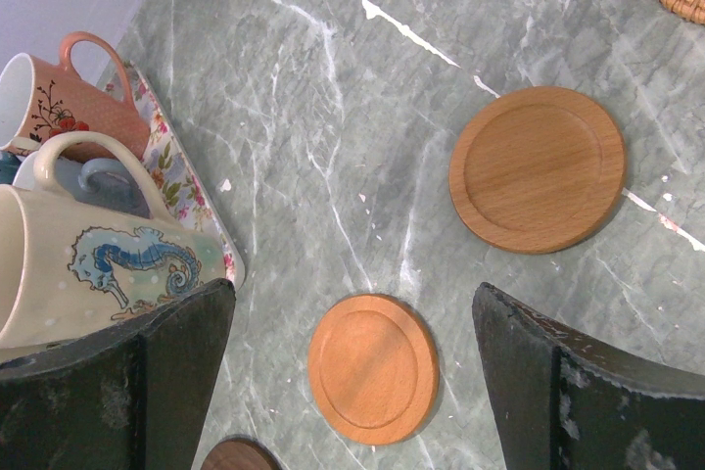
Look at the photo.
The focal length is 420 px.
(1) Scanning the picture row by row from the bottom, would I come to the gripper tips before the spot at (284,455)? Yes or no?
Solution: no
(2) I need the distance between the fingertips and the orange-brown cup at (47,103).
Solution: ~32.7 cm
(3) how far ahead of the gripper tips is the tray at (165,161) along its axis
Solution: ~22.3 cm
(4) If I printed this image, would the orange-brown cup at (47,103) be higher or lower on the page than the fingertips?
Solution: higher
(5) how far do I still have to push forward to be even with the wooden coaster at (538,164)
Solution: ~9.1 cm
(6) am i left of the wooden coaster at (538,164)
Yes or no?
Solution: yes
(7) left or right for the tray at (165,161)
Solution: left
